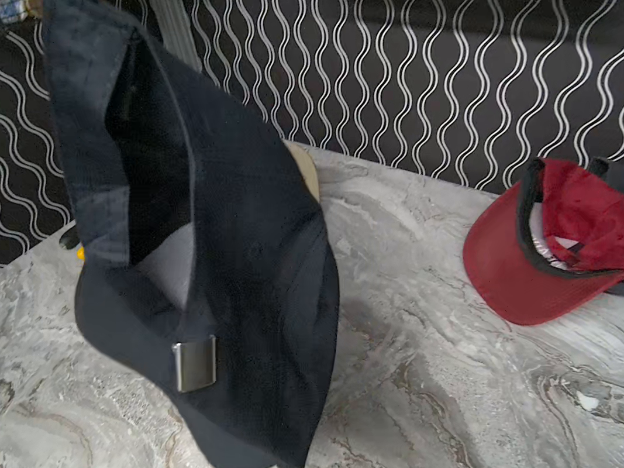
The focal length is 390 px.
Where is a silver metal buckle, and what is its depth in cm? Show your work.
Pixel: (193, 354)
Edges: (193, 341), (198, 388)
Size in pixels = √((198 − 193)² + (388 − 341)²) = 47 px
True size ≈ 2.1 cm
Depth = focal length × true size ÷ size in pixels = 390 × 2.1 ÷ 47 = 17.4 cm
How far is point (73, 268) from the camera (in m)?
0.610
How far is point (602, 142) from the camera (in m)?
0.559
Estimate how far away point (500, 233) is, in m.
0.507
